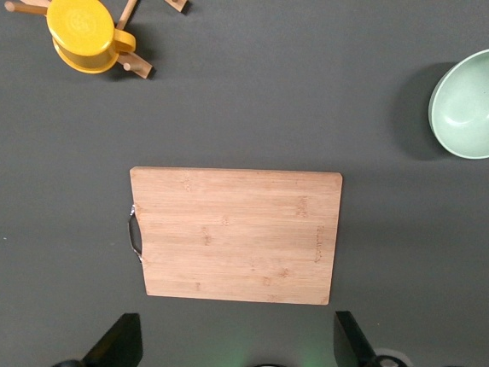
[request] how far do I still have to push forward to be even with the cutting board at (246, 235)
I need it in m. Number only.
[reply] 0.383
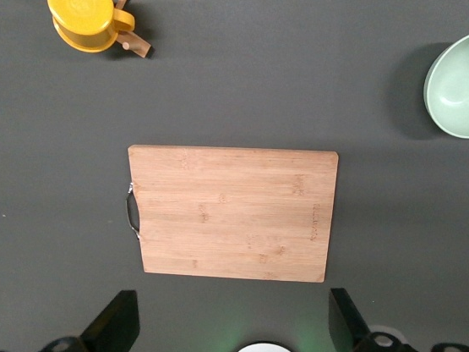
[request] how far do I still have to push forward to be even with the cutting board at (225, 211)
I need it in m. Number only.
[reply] 0.385
